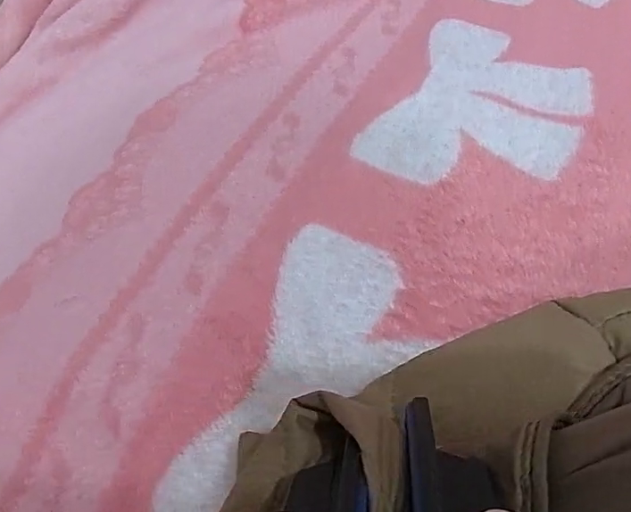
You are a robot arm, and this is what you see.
Now determine: point (402, 390) or point (470, 284), which is farther from the camera? -> point (470, 284)
What is the depth value of point (328, 343)? (in centimetres) Number only. -> 17
Guess how far point (446, 233) is from the lens. (in centimetres) Number only. -> 19
Camera-to-point (570, 29) range? (in centimetres) Number only. -> 25
I'm trying to figure out if point (269, 133) or point (441, 328) is closer to the camera. Which? -> point (441, 328)
